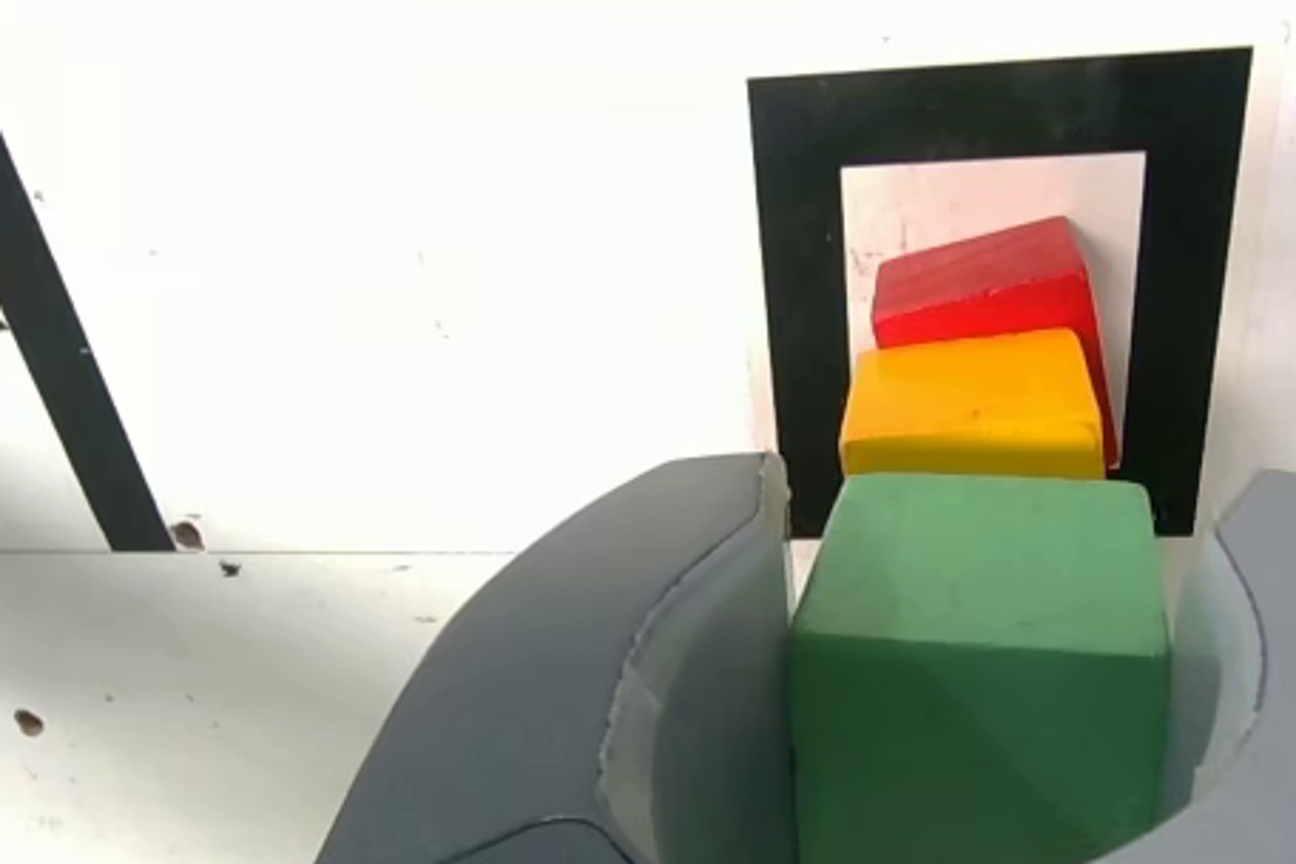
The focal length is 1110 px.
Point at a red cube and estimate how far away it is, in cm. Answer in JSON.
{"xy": [1013, 279], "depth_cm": 19.9}
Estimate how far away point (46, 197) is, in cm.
25.4
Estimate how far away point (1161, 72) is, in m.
0.212
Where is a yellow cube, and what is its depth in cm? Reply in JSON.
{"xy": [964, 407], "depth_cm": 17.9}
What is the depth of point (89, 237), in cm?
25.8
